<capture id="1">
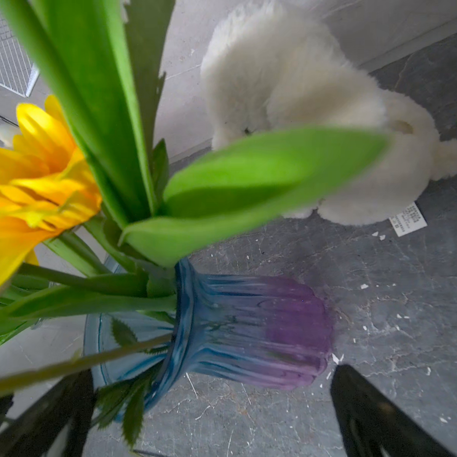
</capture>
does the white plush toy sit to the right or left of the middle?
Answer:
right
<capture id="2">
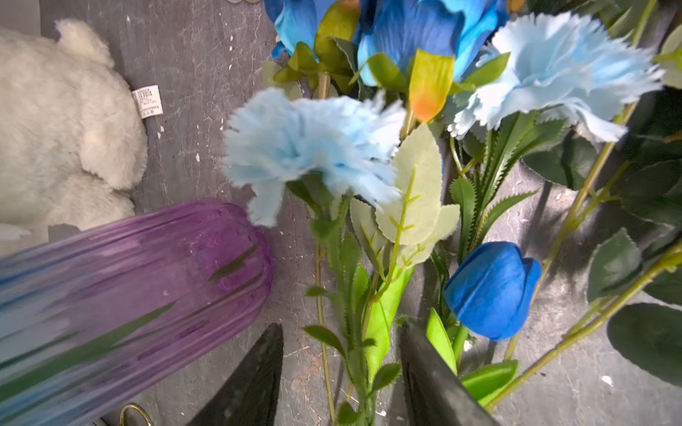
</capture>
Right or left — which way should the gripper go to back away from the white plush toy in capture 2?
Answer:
right
